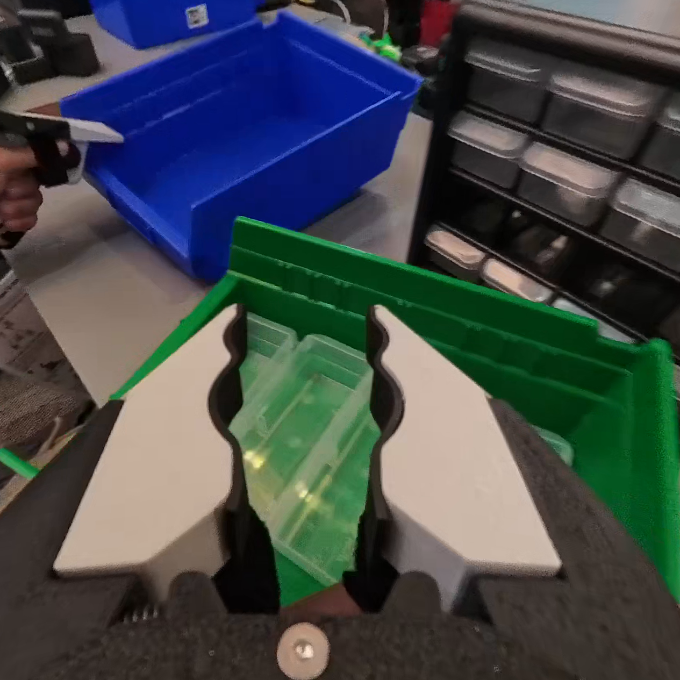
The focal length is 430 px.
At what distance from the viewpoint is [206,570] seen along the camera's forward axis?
0.07 m

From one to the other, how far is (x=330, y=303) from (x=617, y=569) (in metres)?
0.28

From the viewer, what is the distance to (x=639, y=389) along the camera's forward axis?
246mm

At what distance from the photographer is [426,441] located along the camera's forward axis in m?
0.08

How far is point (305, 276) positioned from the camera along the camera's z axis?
322 millimetres

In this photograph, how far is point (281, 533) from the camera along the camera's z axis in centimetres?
26.8

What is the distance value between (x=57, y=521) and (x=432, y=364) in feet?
0.27

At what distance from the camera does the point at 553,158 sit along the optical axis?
283 mm

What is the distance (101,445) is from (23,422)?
1204mm

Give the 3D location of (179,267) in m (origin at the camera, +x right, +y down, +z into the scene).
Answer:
(-0.164, -0.073, 0.429)

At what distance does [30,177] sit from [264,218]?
0.22 metres

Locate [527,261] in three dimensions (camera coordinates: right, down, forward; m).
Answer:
(0.141, -0.060, 0.342)

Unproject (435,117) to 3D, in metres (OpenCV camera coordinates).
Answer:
(0.067, -0.160, 0.321)

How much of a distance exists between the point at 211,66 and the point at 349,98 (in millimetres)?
160

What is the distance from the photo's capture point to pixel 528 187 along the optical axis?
12.23 inches

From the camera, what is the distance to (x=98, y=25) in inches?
34.75

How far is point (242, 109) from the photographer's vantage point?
21.36 inches
